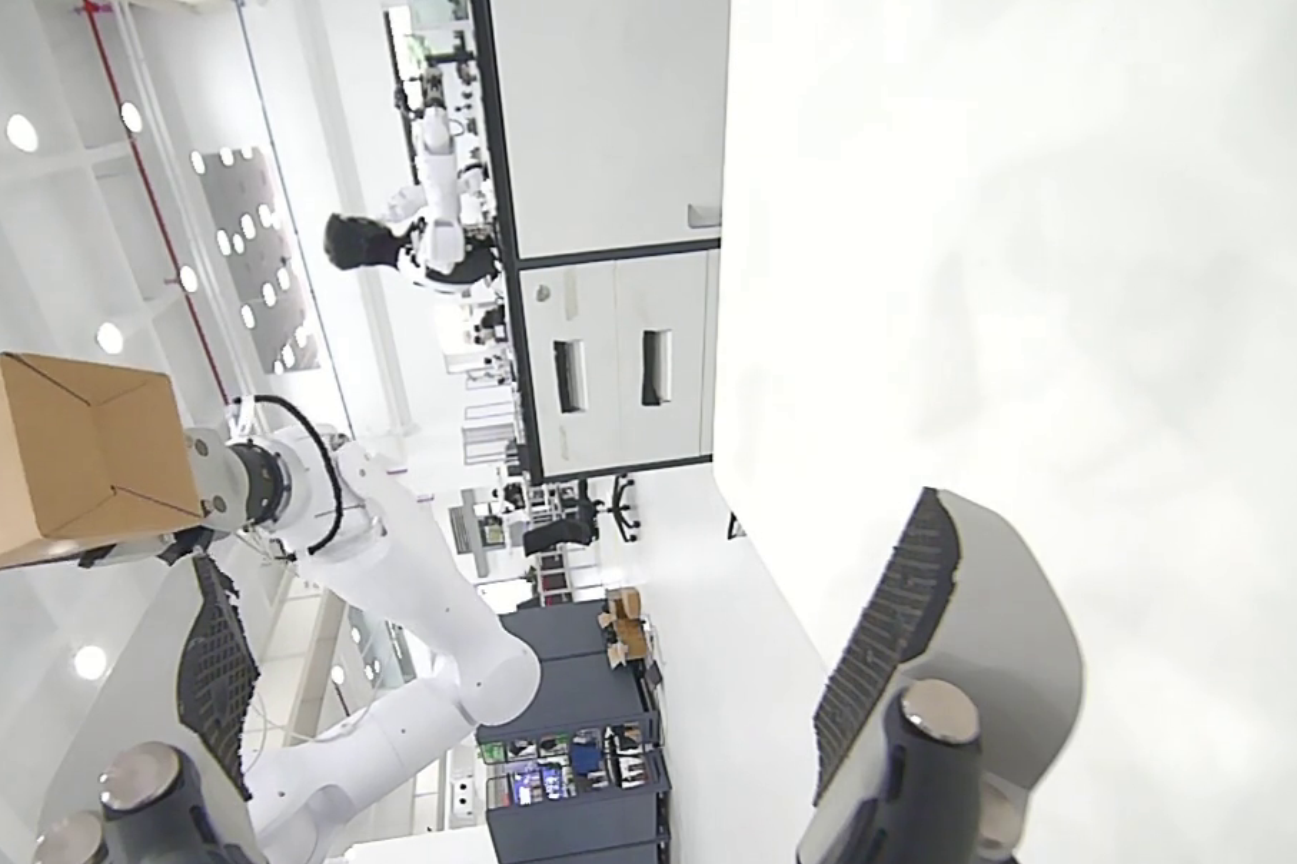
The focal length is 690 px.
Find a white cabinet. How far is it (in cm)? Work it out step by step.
Pixel: (612, 362)
Edges: (617, 259), (632, 466)
Apparent span = √((632 − 617)² + (466 − 259)²) = 208 px
Physical span ≈ 31.6 cm
Depth = focal length × physical span ÷ apparent span = 690 × 31.6 ÷ 208 = 104.8 cm
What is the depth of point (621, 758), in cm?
419.5
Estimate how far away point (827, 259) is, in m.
0.480
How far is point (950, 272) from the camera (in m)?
0.352
